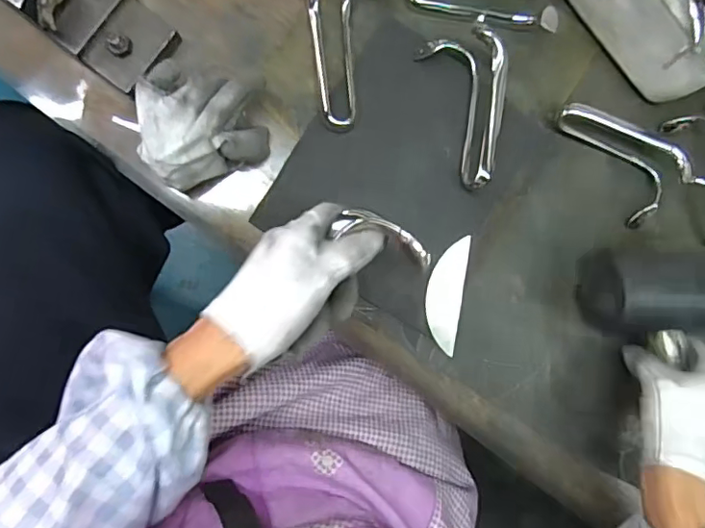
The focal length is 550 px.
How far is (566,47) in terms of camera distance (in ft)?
1.563

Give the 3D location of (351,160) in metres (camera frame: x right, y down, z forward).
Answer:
(0.000, -0.085, 0.451)

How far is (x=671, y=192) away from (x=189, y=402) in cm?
44.2

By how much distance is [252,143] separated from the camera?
41.8 cm

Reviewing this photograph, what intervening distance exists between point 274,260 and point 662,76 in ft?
1.153

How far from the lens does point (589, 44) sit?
0.476 meters

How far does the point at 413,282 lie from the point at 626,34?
0.879 feet

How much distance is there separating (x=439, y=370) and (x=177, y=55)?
33.2cm

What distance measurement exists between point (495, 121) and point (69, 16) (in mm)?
323

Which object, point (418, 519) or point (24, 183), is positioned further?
point (418, 519)

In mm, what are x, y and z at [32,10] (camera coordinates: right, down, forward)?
(-212, -168, 377)

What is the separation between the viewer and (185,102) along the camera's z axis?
1.261 feet

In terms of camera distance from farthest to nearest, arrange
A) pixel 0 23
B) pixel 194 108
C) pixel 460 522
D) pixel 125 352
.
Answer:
pixel 460 522, pixel 0 23, pixel 194 108, pixel 125 352

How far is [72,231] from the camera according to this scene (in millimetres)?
416

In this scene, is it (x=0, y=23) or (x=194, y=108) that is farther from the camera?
(x=0, y=23)

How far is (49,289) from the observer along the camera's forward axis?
413 millimetres

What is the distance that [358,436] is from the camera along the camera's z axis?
1.688 feet

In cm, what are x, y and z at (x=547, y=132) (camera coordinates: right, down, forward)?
(17.0, -11.4, 47.0)

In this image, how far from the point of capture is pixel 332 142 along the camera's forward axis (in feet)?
1.477

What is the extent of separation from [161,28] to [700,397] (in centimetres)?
48.5

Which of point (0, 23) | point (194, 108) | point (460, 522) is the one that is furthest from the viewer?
point (460, 522)

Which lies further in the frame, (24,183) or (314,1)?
(314,1)

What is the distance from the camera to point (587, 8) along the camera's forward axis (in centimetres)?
45.6
